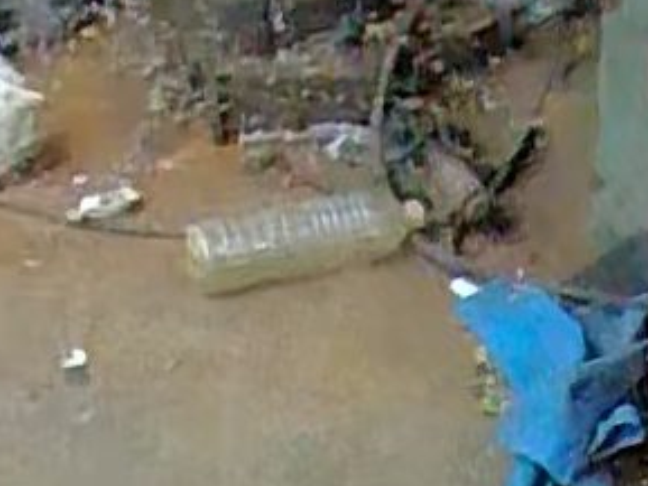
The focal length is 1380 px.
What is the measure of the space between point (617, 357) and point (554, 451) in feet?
0.324

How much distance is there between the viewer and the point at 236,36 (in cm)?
149.1

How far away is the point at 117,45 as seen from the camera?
4.725 feet

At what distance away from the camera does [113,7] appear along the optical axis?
1384mm

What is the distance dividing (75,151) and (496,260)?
487 millimetres

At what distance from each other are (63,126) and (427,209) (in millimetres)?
415

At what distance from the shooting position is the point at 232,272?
1.410 m

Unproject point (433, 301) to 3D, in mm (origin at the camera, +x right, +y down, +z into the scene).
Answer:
(114, 61, 1421)

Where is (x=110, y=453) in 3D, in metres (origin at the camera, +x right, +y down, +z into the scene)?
(-0.169, 0.168, 1.103)

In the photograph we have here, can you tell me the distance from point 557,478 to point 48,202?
0.618m

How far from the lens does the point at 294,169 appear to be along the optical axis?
1586mm

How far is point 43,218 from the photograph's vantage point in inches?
56.03

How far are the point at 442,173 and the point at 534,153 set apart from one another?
16.5 cm

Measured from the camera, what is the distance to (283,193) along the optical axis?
154.1cm

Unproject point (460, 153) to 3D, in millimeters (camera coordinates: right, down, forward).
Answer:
(152, -99, 1524)

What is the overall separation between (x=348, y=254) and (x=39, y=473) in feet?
1.539

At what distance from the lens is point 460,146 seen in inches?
59.71

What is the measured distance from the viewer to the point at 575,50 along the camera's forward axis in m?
1.591
